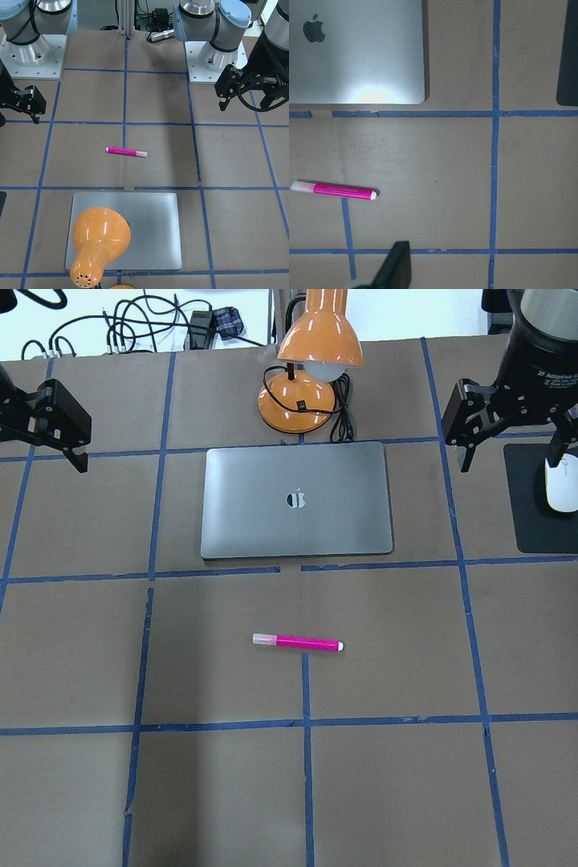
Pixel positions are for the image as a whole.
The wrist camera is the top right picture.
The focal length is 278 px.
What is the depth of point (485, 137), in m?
0.436
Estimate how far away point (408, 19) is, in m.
0.386
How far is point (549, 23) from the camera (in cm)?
39.7
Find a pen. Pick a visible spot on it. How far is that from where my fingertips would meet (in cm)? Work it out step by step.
Where the fingertips would meet: pixel (493, 247), depth: about 16.0 cm
Pen: pixel (333, 190), depth: about 44.5 cm
Ahead = object depth - fingertip depth = 44.5 - 16.0 = 28.5 cm
Right of the fingertips: about -23.7 cm
Down from the fingertips: about 1.6 cm
Straight-line distance = sqrt(ahead^2 + right^2 + down^2) = sqrt(28.5^2 + (-23.7)^2 + 1.6^2) = 37.1 cm
